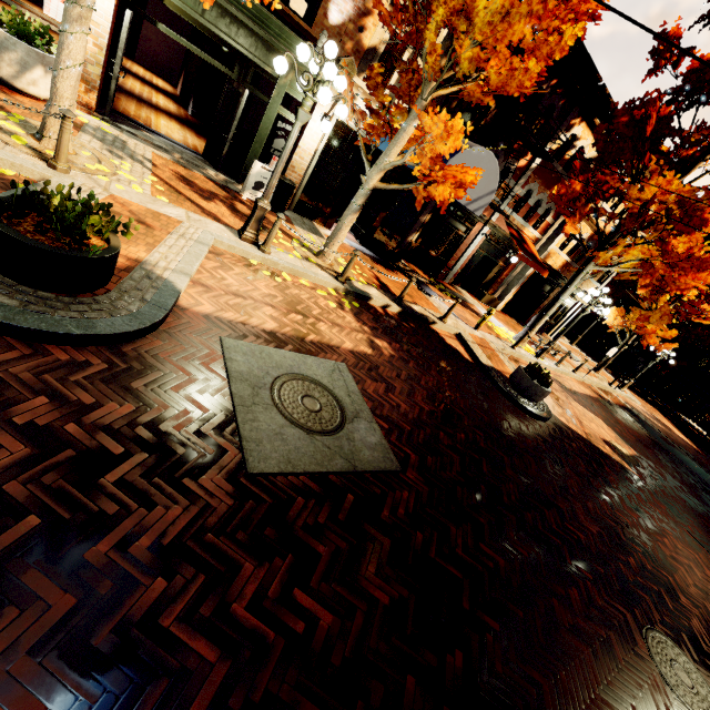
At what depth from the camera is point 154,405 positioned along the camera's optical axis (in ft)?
10.8

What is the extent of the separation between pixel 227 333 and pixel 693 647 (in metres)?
7.89

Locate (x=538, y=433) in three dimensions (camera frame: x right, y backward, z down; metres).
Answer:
(4.35, -8.41, 1.85)

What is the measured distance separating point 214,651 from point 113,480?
4.43ft

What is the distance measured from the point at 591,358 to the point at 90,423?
113ft

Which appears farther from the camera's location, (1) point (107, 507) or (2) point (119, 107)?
(2) point (119, 107)

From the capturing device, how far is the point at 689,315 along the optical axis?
1925 centimetres

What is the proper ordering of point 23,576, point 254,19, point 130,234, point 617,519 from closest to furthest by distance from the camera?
point 23,576 → point 130,234 → point 617,519 → point 254,19

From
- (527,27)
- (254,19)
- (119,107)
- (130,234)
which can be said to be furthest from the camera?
(119,107)

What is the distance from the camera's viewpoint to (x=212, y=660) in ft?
7.03

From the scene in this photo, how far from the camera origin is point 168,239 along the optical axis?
5605 mm

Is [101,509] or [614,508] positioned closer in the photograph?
[101,509]

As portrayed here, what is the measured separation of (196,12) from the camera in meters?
7.85

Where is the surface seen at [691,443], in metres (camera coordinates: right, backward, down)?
(21.34, -22.50, 5.59)

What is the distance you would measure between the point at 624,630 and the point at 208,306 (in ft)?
22.6

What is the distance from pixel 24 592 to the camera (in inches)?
76.5

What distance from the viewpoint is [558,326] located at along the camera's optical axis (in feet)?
78.5

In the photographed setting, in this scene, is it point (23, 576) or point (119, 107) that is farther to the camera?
point (119, 107)

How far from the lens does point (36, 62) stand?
6711 millimetres

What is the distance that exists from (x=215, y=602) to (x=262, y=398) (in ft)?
6.91

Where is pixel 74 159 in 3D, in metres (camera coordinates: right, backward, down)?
(-4.71, -5.97, -3.29)

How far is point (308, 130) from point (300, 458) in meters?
9.70

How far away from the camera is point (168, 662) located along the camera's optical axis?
6.67 ft
